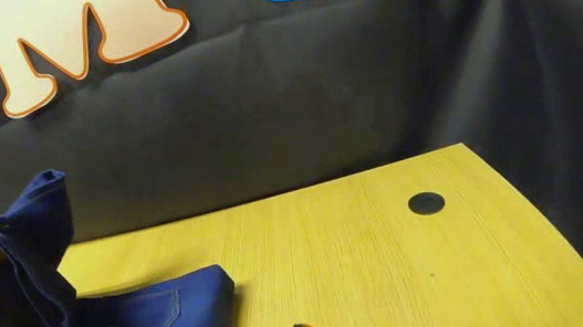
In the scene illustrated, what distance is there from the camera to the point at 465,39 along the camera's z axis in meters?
0.579

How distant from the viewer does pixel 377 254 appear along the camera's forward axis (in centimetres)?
49.1

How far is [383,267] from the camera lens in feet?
1.520

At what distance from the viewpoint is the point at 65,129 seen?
0.540 meters

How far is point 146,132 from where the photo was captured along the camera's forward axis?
1.868 feet

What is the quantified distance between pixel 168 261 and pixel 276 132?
320 mm

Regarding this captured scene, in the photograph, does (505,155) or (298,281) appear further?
(505,155)

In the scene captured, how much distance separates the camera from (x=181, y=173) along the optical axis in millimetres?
616

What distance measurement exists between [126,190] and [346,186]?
41.8 cm

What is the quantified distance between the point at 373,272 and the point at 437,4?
51.4 centimetres

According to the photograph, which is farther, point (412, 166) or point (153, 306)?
point (412, 166)

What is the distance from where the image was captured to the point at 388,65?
1.917 feet

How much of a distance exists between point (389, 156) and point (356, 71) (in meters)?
0.197

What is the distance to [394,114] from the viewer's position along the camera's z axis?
62.8 centimetres

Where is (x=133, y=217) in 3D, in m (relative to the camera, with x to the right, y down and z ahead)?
(-0.308, 0.120, 0.642)

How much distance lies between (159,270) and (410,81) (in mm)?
582

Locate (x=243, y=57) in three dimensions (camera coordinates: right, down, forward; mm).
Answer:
(-69, -191, 543)

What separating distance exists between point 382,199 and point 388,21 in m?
0.344

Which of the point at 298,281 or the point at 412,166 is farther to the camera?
the point at 412,166

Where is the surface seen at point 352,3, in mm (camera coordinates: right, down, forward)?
(115, -294, 530)

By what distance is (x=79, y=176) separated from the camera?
1.913ft
